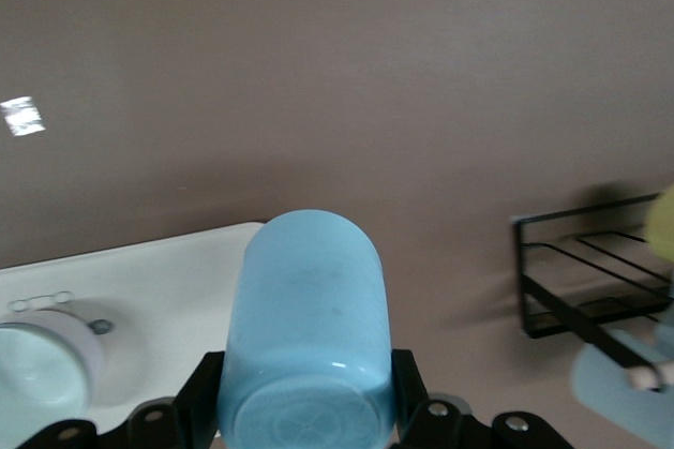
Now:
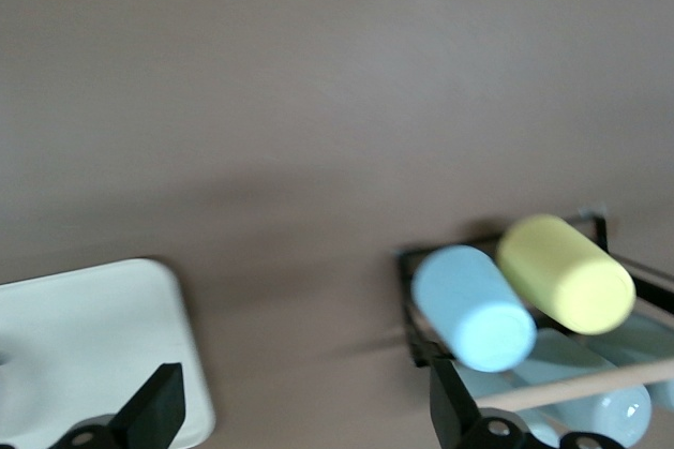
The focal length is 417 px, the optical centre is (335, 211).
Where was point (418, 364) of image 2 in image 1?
[532, 335]
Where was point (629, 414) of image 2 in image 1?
out of view
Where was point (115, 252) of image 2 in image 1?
[227, 216]
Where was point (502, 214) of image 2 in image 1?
[624, 180]
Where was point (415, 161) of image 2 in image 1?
[540, 123]
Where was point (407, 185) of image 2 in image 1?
[531, 149]
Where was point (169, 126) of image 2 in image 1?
[291, 82]
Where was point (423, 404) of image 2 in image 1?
[536, 377]
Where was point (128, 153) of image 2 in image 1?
[246, 111]
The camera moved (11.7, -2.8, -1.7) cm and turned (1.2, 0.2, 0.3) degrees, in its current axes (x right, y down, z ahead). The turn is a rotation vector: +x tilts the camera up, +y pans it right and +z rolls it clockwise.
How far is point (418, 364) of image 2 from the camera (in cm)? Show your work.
In image 1: (532, 335)
Lens distortion: small
With the camera's turn undone = (532, 335) rotated by (-1.2, -0.2, -0.3) degrees = (532, 343)
Shift in x = 532 − 418 = 114 px
Pixels from centre = 532 − 335 = 197 px
Depth = (focal length × move right − pixels from centre × move ahead) ÷ shift = (417 × 11.7 − 197 × (-1.7)) ÷ 114 = (4878.9 − (-334.9)) ÷ 114 = 5213.8 ÷ 114 = 45.7 cm
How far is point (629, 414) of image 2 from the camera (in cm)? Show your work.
In image 1: out of view, so can't triangulate
Depth ≈ 31.1 cm
